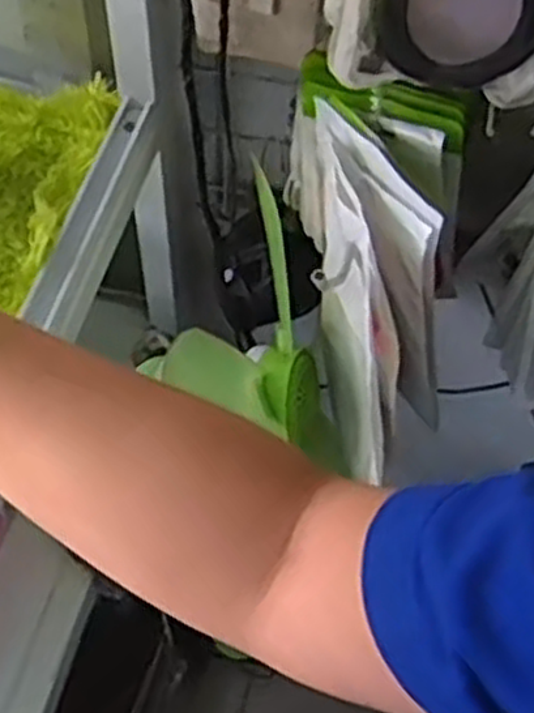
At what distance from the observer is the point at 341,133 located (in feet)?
1.766

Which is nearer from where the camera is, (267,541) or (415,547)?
(415,547)

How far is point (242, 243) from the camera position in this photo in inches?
26.20

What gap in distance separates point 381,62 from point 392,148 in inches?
4.55

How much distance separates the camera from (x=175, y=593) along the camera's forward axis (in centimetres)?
39.8

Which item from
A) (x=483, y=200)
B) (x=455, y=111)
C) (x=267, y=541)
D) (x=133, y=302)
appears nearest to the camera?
(x=267, y=541)

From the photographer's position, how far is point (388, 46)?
0.416 meters

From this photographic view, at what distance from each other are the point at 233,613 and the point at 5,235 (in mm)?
295

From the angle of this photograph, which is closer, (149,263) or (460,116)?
(460,116)

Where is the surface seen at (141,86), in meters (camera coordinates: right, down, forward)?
(-0.080, -0.173, 0.596)

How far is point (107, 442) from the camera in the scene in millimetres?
388

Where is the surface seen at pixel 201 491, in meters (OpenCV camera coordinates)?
(-0.027, 0.056, 0.387)

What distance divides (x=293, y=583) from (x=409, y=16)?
0.249 m

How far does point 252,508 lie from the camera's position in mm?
386

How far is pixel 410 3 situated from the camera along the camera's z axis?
15.84 inches

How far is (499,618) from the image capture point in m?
0.280

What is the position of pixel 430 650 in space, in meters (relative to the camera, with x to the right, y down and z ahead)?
(0.053, 0.095, 0.300)

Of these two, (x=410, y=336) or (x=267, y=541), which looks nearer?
(x=267, y=541)

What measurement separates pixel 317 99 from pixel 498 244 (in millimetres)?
155

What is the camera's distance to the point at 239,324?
2.439 feet

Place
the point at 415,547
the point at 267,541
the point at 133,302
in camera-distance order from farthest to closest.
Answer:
the point at 133,302 → the point at 267,541 → the point at 415,547

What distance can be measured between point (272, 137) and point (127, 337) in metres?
0.274

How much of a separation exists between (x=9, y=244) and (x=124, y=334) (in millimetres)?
284
